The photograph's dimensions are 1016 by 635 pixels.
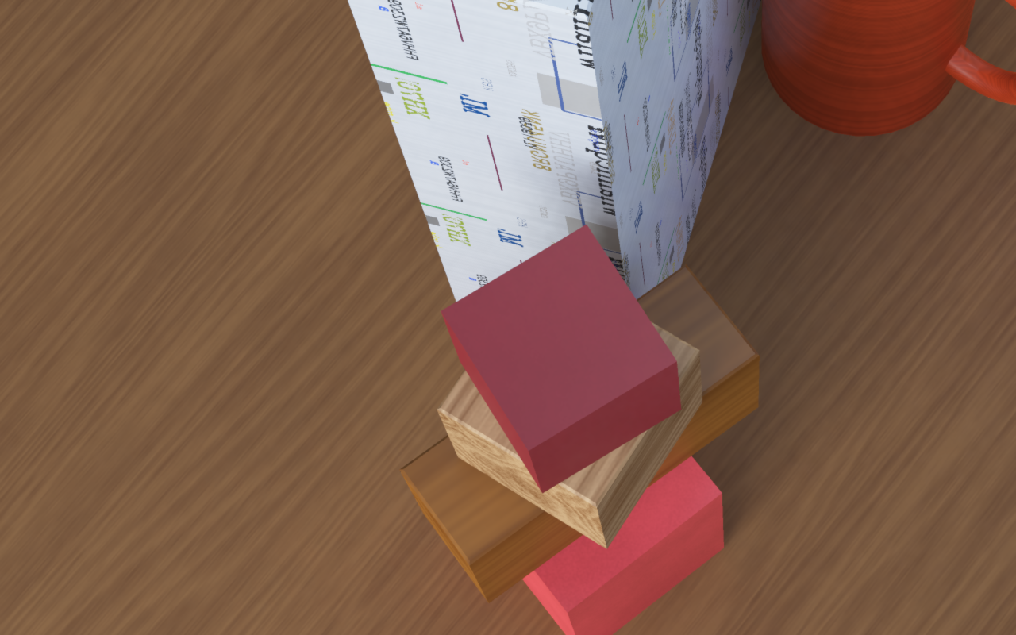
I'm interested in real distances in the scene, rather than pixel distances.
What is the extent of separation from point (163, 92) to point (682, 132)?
0.207 meters

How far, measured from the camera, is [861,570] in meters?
0.720

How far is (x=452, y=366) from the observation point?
753 mm

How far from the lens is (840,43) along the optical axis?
0.702 m

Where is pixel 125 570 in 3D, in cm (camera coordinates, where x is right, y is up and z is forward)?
(-12.1, -8.0, 74.2)

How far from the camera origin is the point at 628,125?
1.878ft

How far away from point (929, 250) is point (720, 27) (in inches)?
4.36

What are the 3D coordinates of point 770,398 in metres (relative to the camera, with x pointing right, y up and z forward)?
(0.083, -0.025, 0.740)

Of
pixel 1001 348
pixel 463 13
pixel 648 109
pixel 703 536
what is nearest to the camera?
pixel 463 13

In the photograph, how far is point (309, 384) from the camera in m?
0.756

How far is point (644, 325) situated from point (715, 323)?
0.092 metres

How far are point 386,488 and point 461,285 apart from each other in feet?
0.287

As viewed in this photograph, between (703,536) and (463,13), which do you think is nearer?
(463,13)

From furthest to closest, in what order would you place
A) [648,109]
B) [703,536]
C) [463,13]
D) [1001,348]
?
[1001,348]
[703,536]
[648,109]
[463,13]

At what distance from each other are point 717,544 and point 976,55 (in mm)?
187

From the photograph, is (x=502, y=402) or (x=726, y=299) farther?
(x=726, y=299)

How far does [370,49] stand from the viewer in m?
0.535

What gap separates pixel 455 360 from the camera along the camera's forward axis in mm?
754

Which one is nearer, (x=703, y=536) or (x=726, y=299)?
(x=703, y=536)

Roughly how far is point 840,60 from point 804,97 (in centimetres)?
4.0

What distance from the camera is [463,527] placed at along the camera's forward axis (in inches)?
24.08

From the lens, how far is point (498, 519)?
24.07 inches

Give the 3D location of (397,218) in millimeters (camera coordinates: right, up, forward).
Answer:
(-36, 32, 771)
